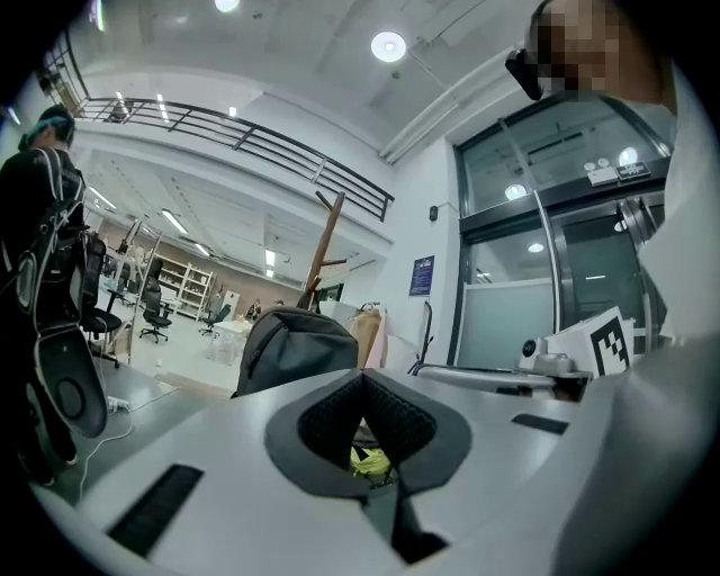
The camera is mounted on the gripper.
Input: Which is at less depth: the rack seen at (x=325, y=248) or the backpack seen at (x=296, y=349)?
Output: backpack
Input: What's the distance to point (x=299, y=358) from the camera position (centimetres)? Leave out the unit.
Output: 36.1
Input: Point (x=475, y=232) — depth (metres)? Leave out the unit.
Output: 1.772
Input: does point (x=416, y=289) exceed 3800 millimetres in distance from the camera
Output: no
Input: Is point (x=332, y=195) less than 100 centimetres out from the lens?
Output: no
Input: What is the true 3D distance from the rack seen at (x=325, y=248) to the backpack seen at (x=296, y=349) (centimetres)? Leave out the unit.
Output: 36.1
